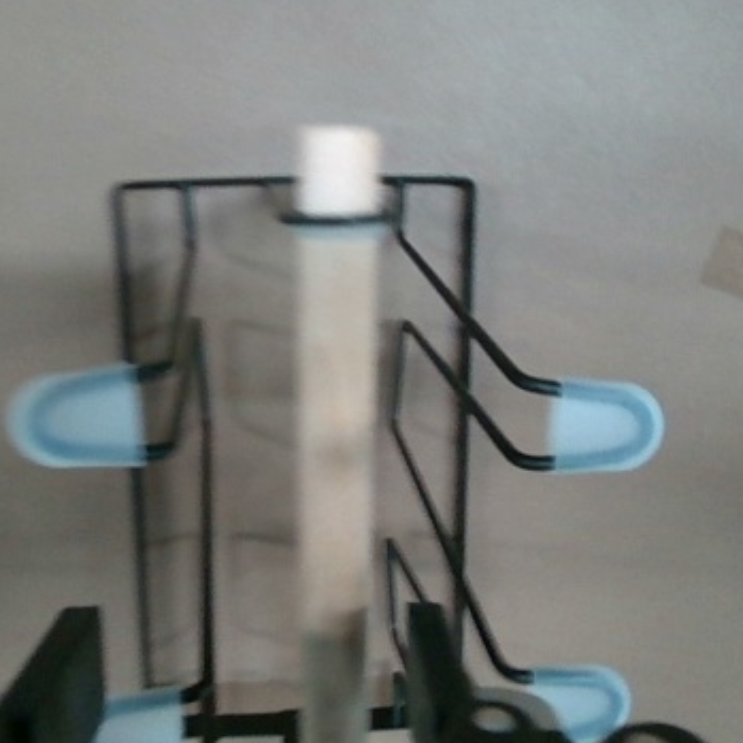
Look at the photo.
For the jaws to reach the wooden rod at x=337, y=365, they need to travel 17 mm right, 54 mm up and 12 mm forward.
